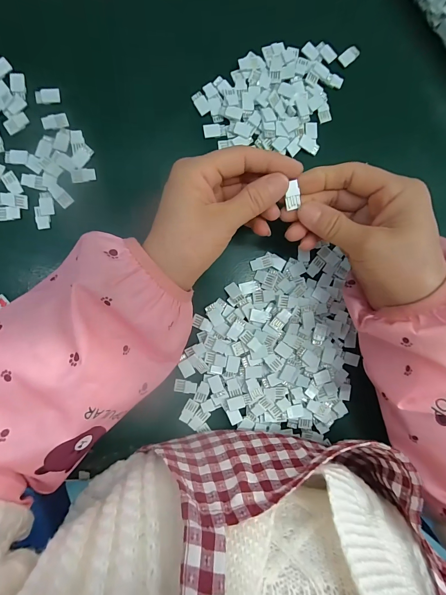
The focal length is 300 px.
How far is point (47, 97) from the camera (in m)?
0.26
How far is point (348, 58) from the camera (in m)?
0.29
